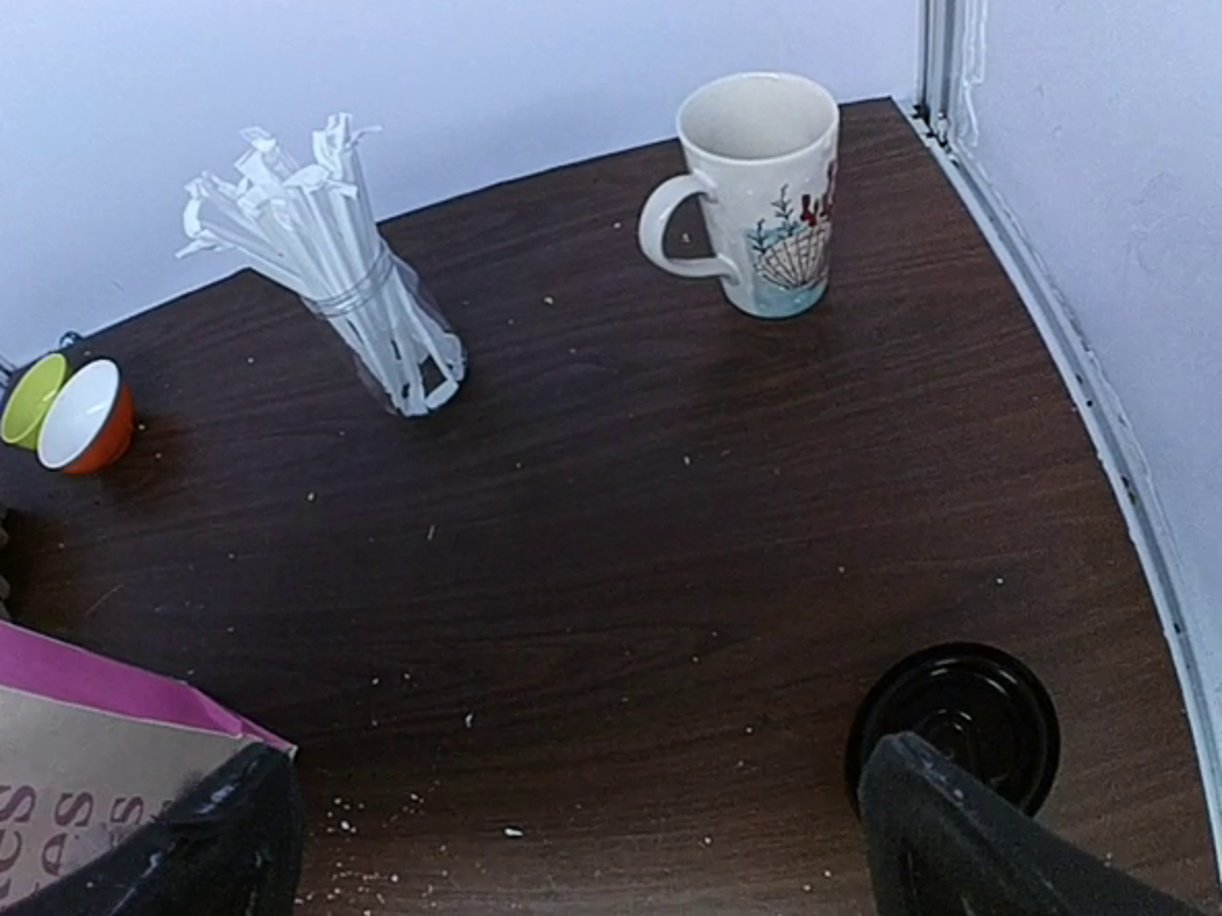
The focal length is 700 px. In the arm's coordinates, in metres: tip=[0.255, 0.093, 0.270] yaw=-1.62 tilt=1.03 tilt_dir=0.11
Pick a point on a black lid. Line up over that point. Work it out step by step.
Black lid: at (966, 697)
Where the gripper would land: (724, 813)
Error right in the picture ≈ 0.110 m
Error up in the picture ≈ 0.030 m
Picture right, in the arm's axes = (cos(yaw), sin(yaw)) = (cos(-1.62), sin(-1.62)) = (-0.049, -0.999)
Picture up, in the arm's axes = (-sin(yaw), cos(yaw)) = (0.999, -0.049)
Move = error right × picture right + error up × picture up = 0.110 × (-0.049, -0.999) + 0.030 × (0.999, -0.049) = (0.025, -0.111) m
New position = tip + move = (0.255, 0.093) + (0.025, -0.111) = (0.280, -0.018) m
Distance to move = √(0.025² + (-0.111)²) = 0.114 m
Lined up already (within 0.02 m)? 0.114 ≥ 0.02, so no
